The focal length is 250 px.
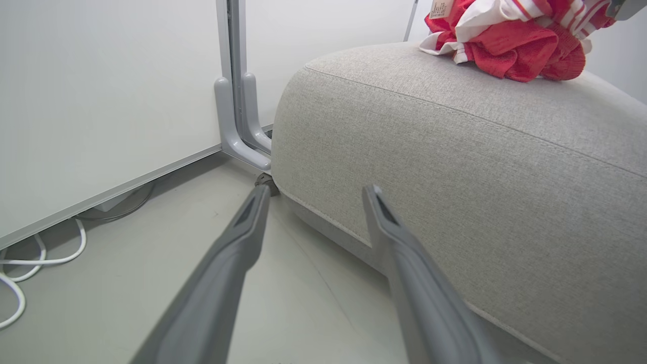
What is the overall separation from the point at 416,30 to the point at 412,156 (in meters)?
1.33

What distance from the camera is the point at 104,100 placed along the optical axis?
38.9 centimetres

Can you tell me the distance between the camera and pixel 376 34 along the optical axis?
1.05 metres

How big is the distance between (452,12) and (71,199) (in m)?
0.67

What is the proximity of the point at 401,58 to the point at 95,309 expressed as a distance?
1.934 ft

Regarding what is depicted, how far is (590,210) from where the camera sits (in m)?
0.20

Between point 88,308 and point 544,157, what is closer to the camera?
point 544,157

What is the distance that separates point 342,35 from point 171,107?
0.64 metres

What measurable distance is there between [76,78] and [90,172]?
16.0 cm

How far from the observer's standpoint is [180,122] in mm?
516

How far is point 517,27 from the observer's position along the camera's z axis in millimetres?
259

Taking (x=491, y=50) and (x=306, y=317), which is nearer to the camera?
(x=491, y=50)

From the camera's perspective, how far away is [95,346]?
0.32 meters

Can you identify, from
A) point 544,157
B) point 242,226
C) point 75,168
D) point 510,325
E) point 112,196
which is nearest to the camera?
point 242,226

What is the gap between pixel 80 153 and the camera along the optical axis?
1.277 ft

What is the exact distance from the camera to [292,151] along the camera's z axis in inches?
15.47

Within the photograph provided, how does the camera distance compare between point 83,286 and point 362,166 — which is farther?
point 83,286

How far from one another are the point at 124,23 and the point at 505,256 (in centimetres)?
61.1

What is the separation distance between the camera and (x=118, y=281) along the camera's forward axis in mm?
394

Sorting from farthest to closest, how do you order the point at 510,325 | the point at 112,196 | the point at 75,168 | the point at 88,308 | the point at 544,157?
the point at 112,196, the point at 75,168, the point at 88,308, the point at 510,325, the point at 544,157

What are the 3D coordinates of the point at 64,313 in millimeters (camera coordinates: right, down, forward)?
(-392, 209, 343)

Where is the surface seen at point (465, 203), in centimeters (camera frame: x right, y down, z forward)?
(15.0, 3.0, 26.0)

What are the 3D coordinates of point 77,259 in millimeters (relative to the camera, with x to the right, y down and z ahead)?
(-440, 149, 414)
